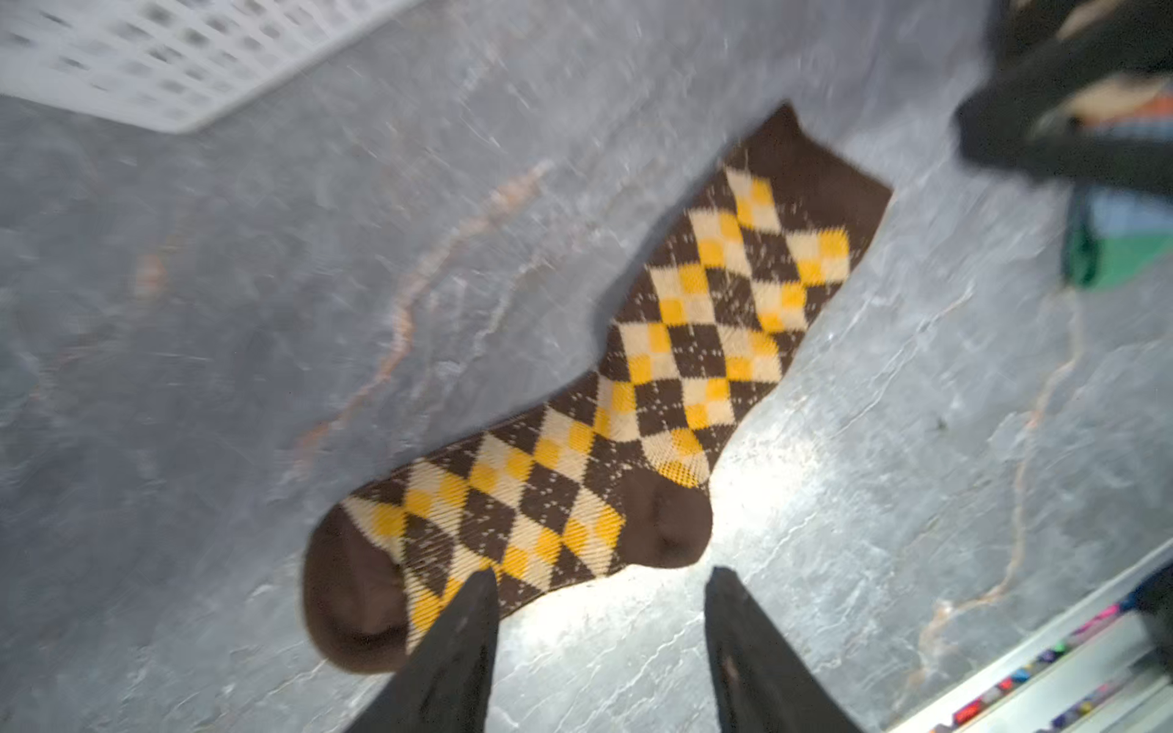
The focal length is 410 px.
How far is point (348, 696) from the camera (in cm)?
18.7
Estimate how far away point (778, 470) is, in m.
0.196
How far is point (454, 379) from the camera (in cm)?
19.0
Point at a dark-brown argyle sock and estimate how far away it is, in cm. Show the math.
Position in the image: (633, 407)
Edge pixels: (360, 674), (892, 193)
Apparent span = √((892 − 360)² + (674 − 193)²) = 717 px
Real span ≈ 31.3 cm
Distance from the camera = focal length × real span ÷ apparent span = 410 × 31.3 ÷ 717 = 17.9 cm
